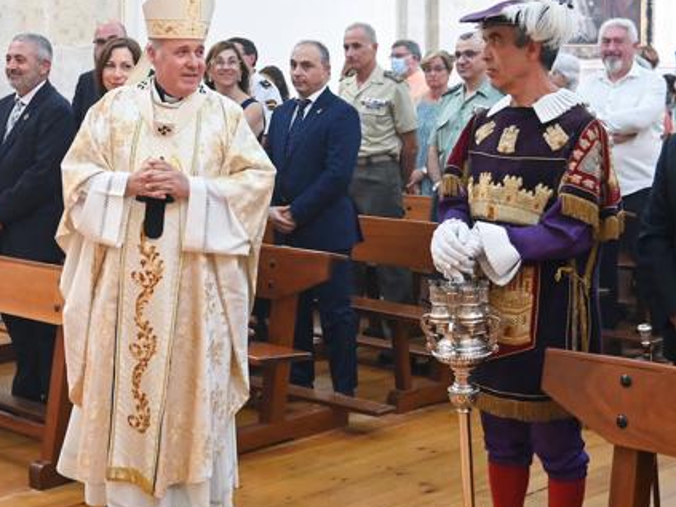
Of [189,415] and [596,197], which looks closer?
[596,197]

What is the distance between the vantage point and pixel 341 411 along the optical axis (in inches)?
246

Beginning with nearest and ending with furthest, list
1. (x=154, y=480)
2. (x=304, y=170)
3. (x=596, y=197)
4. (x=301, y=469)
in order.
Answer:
(x=596, y=197), (x=154, y=480), (x=301, y=469), (x=304, y=170)

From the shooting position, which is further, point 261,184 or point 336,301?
point 336,301

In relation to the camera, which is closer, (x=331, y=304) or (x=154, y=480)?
(x=154, y=480)

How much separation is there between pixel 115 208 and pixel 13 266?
120 cm

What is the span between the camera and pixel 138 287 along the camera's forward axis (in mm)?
4554

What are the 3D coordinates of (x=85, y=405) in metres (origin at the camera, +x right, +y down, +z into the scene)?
(-0.84, 0.51, 4.62)

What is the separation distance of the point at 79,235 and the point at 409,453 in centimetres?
183

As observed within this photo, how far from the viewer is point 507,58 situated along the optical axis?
12.3ft

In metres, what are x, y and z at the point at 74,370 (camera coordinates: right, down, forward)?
(-0.89, 0.39, 4.70)

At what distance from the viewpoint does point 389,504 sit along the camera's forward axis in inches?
199

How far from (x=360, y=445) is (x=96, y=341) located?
169 centimetres

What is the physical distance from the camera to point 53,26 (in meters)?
9.28

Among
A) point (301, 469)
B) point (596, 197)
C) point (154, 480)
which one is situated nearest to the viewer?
point (596, 197)

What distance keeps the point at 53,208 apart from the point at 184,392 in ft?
7.07

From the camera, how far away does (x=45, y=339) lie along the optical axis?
6.43 meters

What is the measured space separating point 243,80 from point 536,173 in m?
3.61

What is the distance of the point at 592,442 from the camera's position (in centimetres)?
590

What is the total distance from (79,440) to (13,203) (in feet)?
6.24

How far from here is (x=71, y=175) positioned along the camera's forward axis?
15.1ft

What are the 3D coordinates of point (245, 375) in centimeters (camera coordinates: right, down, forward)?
(-31, 41, 470)

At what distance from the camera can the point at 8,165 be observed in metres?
6.42
